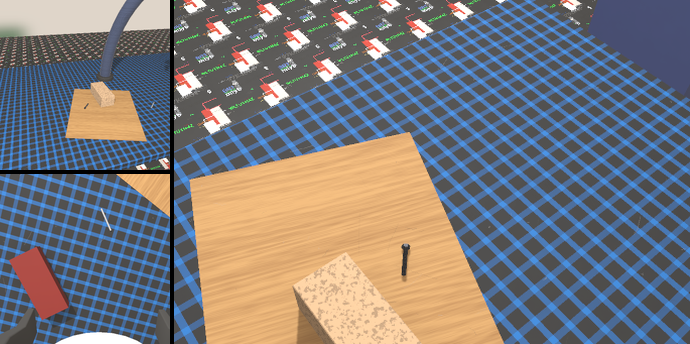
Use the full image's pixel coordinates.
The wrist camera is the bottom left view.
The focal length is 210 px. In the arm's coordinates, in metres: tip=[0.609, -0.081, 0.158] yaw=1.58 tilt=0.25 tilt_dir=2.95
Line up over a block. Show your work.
Block: at (40, 282)
Going straight down, the gripper lands at: (86, 271)
Gap right in the image ≈ -0.086 m
Gap up in the image ≈ -0.015 m
Image right, in the arm's axes = (cos(yaw), sin(yaw)) = (cos(1.58), sin(1.58)) = (-0.009, 1.000)
Image up, in the arm's axes = (-sin(yaw), cos(yaw)) = (-1.000, -0.009)
Move = gap right × image right + gap up × image up = -0.086 × (-0.009, 1.000) + (-0.015) × (-1.000, -0.009) = (0.016, -0.086) m
Goal = tip + move = (0.609, -0.081) + (0.016, -0.086) = (0.625, -0.167) m
Distance to move = √(0.016² + (-0.086)²) = 0.087 m
Lined up already (within 0.02 m)? 0.087 ≥ 0.02, so no
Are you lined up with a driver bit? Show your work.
Driver bit: at (106, 219)
Going straight down, the gripper lands at: (86, 271)
Gap right in the image ≈ 0.036 m
Gap up in the image ≈ 0.101 m
Image right, in the arm's axes = (cos(yaw), sin(yaw)) = (cos(1.58), sin(1.58)) = (-0.009, 1.000)
Image up, in the arm's axes = (-sin(yaw), cos(yaw)) = (-1.000, -0.009)
Move = gap right × image right + gap up × image up = 0.036 × (-0.009, 1.000) + 0.101 × (-1.000, -0.009) = (-0.101, 0.035) m
Goal = tip + move = (0.609, -0.081) + (-0.101, 0.035) = (0.508, -0.046) m
Distance to move = √((-0.101)² + 0.035²) = 0.107 m
Lined up (within 0.02 m)? 0.107 ≥ 0.02, so no
